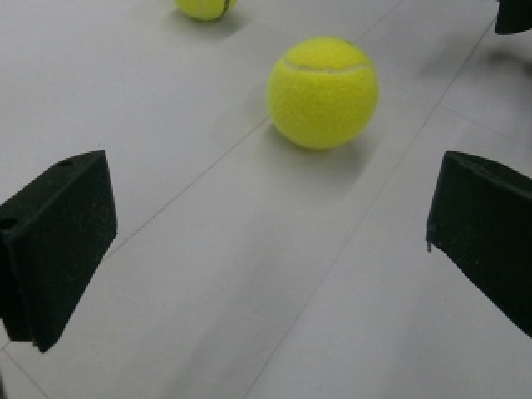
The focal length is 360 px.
1. Can you estimate how wide the tennis ball at 323,87 actually is?
63 mm.
2. The tennis ball at 323,87 — depth?
193 mm.
